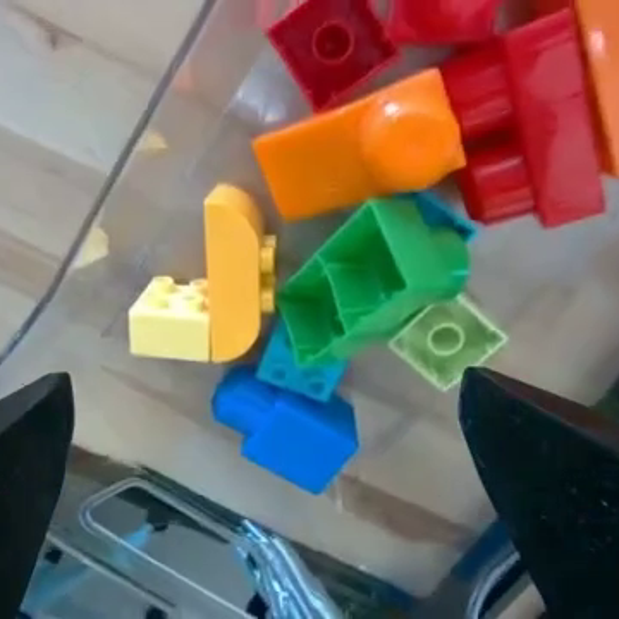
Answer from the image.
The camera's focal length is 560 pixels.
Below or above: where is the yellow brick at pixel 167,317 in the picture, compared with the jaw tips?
Above.
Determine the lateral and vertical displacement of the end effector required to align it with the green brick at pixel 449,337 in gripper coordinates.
Right: 0.072 metres, down: 0.029 metres.
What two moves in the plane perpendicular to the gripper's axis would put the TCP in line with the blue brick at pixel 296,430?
Right: 0.017 metres, down: 0.071 metres.
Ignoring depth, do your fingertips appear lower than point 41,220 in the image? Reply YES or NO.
YES.
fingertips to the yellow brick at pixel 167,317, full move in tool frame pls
Left: 0.034 metres, down: 0.024 metres, forward: 0.106 metres.
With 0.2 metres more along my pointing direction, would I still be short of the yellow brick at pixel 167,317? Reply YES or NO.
NO.
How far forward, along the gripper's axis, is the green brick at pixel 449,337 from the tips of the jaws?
0.099 metres.
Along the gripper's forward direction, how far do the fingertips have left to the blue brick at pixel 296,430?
0.100 metres.
